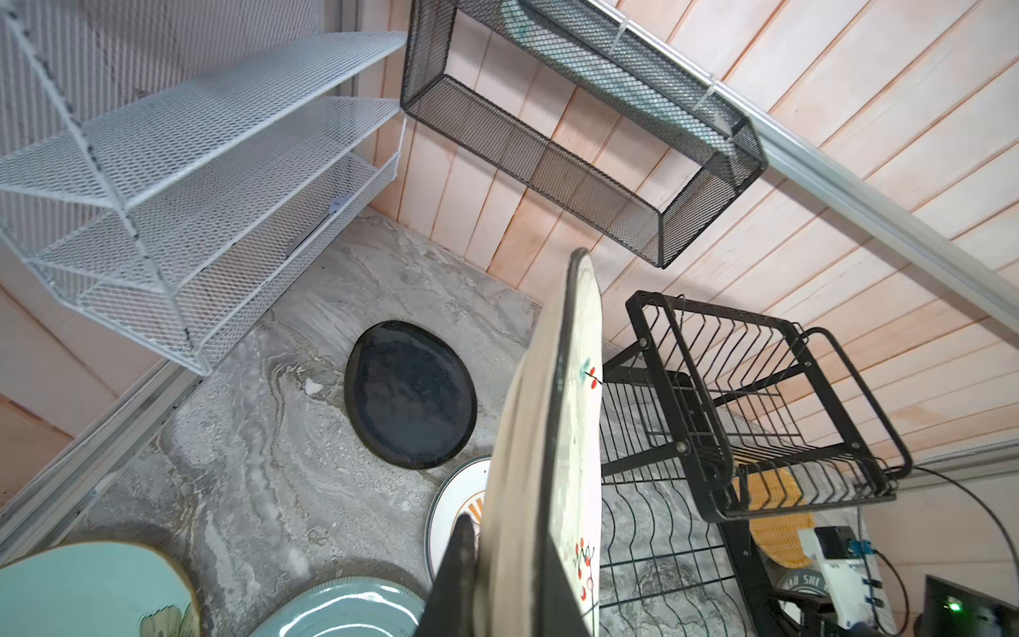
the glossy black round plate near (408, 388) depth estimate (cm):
48.0
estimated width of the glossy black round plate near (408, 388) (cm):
18.1
